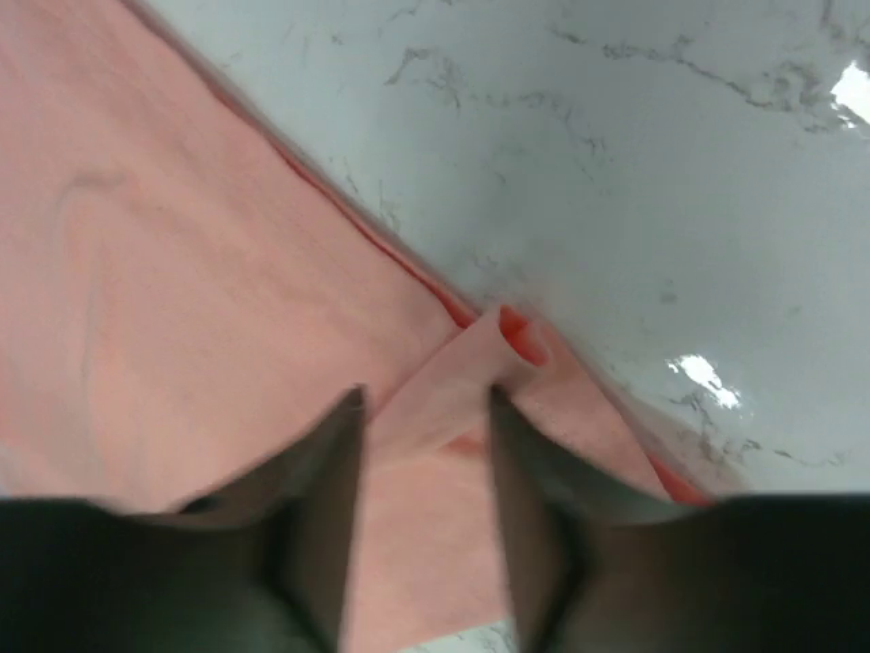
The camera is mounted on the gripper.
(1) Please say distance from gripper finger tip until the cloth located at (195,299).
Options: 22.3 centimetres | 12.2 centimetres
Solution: 12.2 centimetres
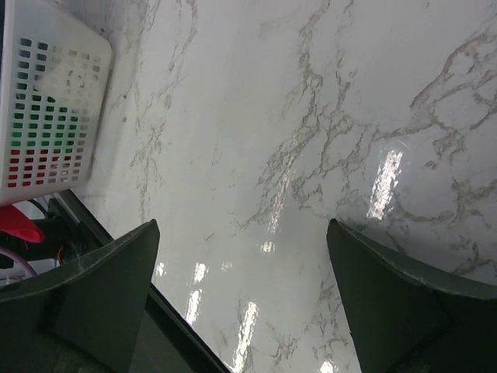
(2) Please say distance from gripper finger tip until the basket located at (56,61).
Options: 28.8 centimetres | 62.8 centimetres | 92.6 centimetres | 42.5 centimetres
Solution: 28.8 centimetres
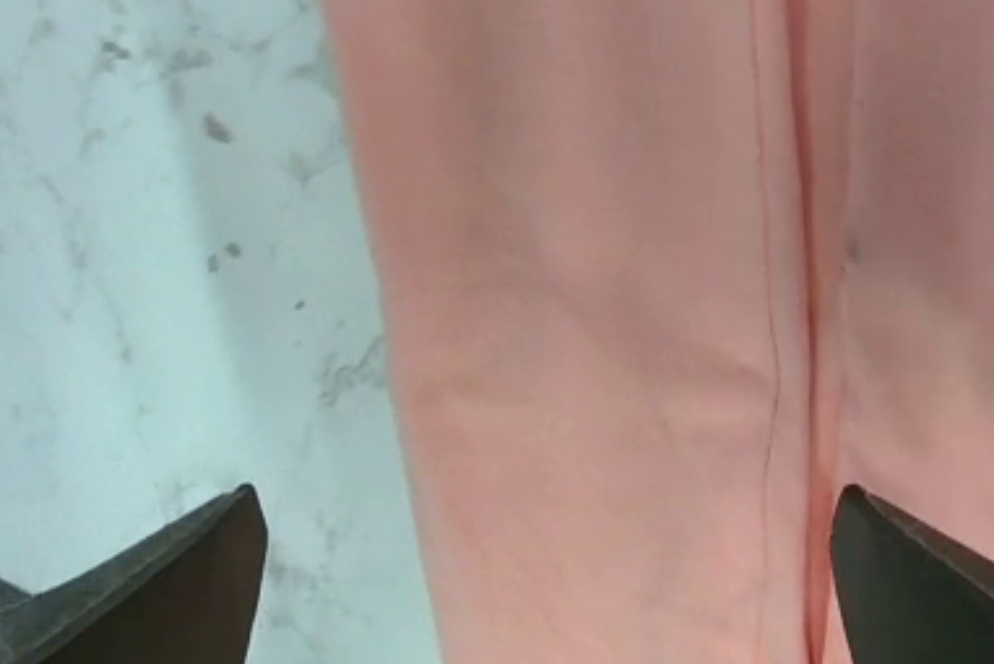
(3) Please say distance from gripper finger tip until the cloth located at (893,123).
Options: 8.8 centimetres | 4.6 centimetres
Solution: 8.8 centimetres
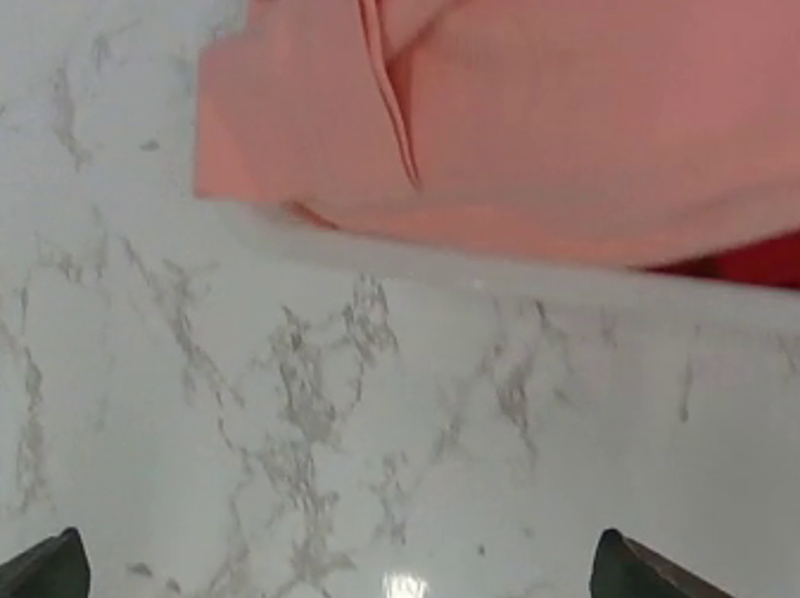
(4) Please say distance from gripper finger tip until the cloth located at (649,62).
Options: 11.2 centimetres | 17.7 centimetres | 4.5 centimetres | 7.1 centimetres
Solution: 17.7 centimetres
